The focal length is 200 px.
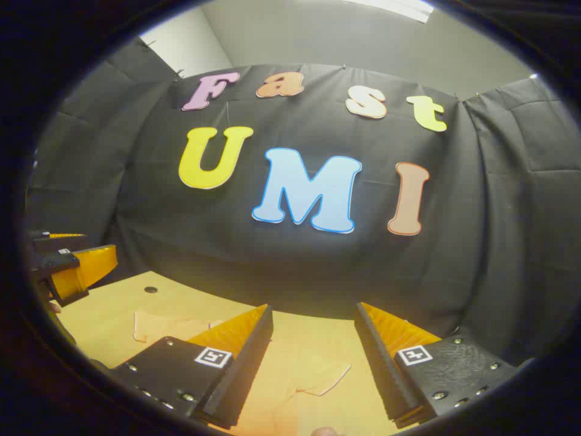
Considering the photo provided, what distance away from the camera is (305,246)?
65.0 centimetres

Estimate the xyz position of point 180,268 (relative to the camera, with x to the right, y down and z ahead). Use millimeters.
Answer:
(-461, 228, 681)

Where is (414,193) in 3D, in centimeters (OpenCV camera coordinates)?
(45.7, -10.8, 61.3)

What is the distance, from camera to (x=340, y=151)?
26.32 inches

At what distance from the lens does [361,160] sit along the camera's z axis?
655 millimetres

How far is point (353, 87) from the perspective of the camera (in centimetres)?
69.4

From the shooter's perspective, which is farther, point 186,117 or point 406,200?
point 186,117

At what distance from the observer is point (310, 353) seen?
0.393 metres

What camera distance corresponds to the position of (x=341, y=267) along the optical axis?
630mm

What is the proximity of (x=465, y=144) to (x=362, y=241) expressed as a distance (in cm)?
77.8

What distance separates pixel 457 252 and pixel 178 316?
1041 millimetres

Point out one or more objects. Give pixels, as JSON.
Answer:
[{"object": "short sleeve", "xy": [318, 375]}]

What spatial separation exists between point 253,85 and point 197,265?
3.244 ft

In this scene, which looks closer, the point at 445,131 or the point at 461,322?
the point at 461,322

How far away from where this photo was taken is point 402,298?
59.0 centimetres

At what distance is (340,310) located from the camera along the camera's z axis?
616 millimetres

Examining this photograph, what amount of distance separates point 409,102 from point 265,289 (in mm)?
1142

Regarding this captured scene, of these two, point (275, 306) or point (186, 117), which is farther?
point (186, 117)
